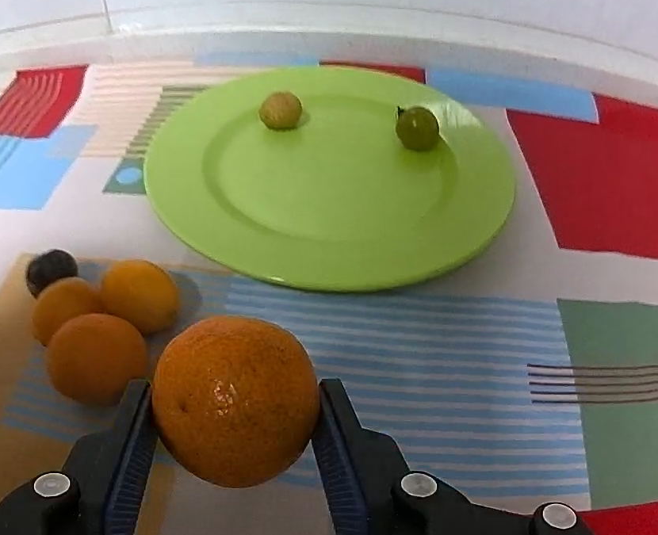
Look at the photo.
Prompt: At what distance from the camera does pixel column 381, row 199 appear?
Response: About 275 mm.

Prompt: Is pixel column 358, row 345 less than 340 mm away from where the picture was taken?
Response: Yes.

Prompt: Looking at this photo, what's the depth of pixel column 319, row 364?
Response: About 205 mm.

Prompt: Pixel column 381, row 199 and pixel column 402, row 389: distance?
Response: About 116 mm.

Prompt: distance pixel column 358, row 345 and pixel column 319, row 364
Response: About 20 mm.

Prompt: I want the one farther from the camera, pixel column 447, row 527 or pixel column 402, row 389.
Response: Pixel column 402, row 389.

Prompt: Please report the distance between the lens and pixel column 495, row 315.
Response: About 228 mm.

